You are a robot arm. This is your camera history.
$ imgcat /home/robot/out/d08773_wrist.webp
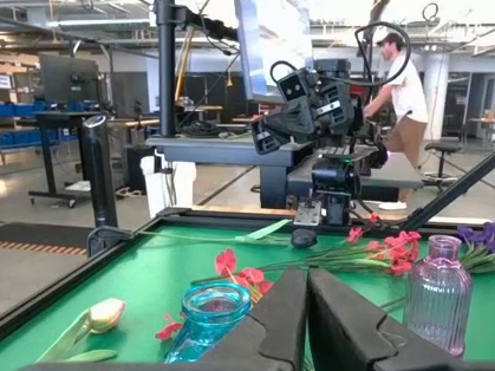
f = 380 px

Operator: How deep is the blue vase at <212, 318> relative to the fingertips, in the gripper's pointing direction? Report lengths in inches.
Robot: 4.6 inches
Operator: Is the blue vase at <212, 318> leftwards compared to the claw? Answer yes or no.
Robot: Yes
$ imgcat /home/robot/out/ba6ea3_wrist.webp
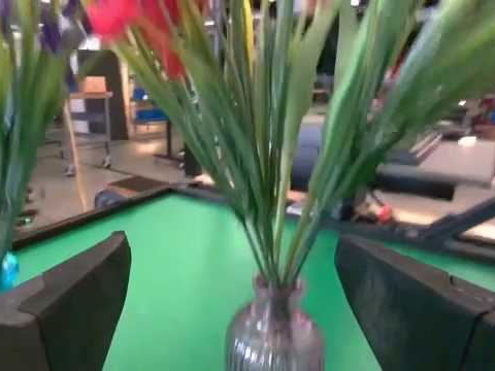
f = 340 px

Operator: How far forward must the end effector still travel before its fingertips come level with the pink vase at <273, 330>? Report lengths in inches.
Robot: 1.9 inches
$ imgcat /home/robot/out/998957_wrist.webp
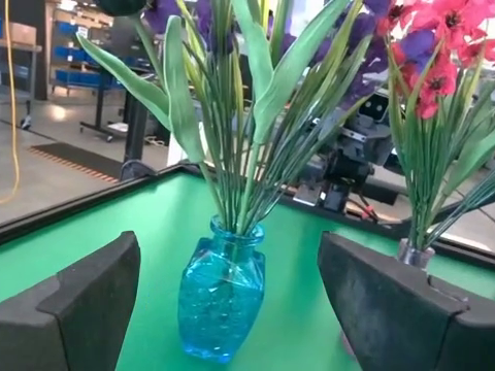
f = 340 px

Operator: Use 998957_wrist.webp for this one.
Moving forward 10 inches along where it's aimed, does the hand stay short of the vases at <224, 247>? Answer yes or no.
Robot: No
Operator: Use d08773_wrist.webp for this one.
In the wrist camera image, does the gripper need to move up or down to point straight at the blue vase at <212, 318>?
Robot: Down
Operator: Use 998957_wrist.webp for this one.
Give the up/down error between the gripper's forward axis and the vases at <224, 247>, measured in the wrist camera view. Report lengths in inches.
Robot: 3.3 inches down
